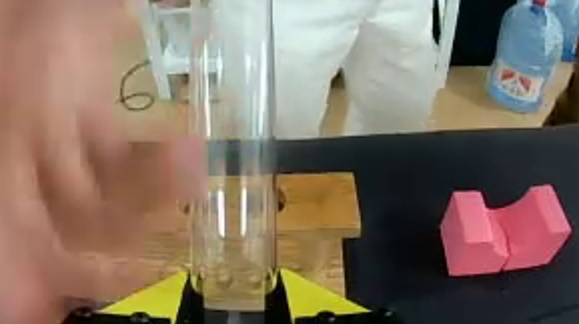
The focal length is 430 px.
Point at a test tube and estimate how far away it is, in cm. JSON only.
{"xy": [229, 81], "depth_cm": 10.6}
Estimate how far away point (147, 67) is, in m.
1.94
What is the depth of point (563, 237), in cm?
20.9
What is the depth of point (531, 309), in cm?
20.8
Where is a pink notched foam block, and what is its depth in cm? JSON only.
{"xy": [523, 235], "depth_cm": 22.6}
